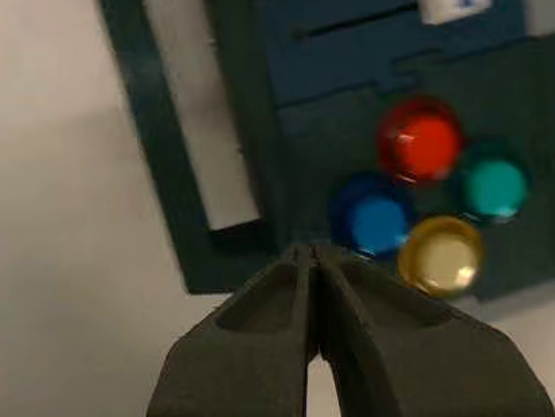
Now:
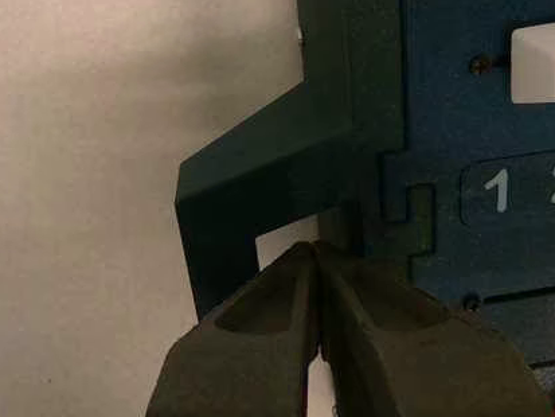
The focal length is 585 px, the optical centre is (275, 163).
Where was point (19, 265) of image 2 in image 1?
[11, 143]
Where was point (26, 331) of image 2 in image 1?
[18, 203]
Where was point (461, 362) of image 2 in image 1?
on the gripper
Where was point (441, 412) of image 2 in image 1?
on the gripper
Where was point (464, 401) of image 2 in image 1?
on the gripper
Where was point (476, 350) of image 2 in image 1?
on the gripper
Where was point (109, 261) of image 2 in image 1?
[79, 134]
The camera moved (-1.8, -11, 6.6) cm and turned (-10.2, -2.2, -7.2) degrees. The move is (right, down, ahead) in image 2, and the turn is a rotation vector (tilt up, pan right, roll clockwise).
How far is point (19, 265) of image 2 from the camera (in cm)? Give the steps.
In image 1: (11, 143)
Lens distortion: small
With the camera's turn undone = (11, 143) rotated by (10.2, 2.2, 7.2) degrees = (42, 6)
Shift in y = 6 − 265 = -259 px
Pixels from centre = 6 − 163 = -157 px
Depth = (focal length × move down − pixels from centre × move ahead) / shift = (585 × (-11) − (-157) × 6.6) / (-259) = (-6435 − (-1036.2)) / (-259) = -5398.8 / (-259) = 20.8 cm
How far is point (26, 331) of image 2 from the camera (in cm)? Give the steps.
In image 1: (18, 203)
Lens distortion: small
With the camera's turn undone = (18, 203) rotated by (10.2, 2.2, 7.2) degrees = (46, 68)
Shift in y = 68 − 331 = -263 px
Pixels from centre = 68 − 163 = -95 px
Depth = (focal length × move down − pixels from centre × move ahead) / shift = (585 × (-11) − (-95) × 6.6) / (-263) = (-6435 − (-627)) / (-263) = -5808 / (-263) = 22.1 cm
